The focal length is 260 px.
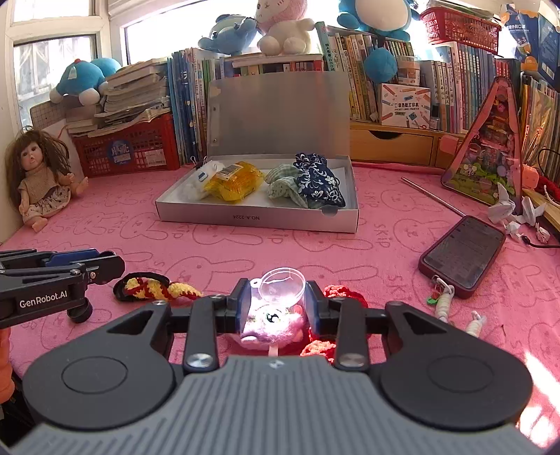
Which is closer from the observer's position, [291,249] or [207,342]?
[207,342]

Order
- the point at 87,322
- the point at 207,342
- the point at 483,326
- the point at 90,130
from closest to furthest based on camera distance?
1. the point at 207,342
2. the point at 483,326
3. the point at 87,322
4. the point at 90,130

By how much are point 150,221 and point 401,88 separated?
557mm

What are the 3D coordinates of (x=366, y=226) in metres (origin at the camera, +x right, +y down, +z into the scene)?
(0.122, 0.004, 0.346)

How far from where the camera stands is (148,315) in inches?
3.06

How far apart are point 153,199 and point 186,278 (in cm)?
25.4

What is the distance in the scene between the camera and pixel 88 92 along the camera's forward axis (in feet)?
1.627

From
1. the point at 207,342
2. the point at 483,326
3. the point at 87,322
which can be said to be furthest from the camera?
the point at 87,322

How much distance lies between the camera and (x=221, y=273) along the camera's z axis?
0.281m

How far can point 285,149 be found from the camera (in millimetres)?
544

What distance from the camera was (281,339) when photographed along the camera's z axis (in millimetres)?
177

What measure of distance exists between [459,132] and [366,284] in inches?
19.62

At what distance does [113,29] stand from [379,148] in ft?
3.280

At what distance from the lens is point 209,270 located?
287 mm

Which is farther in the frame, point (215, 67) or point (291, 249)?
point (215, 67)

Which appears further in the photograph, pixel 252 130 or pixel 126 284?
pixel 252 130

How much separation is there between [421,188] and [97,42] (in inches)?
43.27

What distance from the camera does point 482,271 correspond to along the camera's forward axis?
0.227 metres

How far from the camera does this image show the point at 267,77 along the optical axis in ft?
1.661

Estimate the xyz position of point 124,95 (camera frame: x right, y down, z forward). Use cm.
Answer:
(-39.3, -32.9, 52.7)

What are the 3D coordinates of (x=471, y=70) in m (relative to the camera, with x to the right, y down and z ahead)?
(0.461, -0.365, 0.407)

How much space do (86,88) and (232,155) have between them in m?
0.477

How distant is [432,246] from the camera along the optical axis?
27.8cm
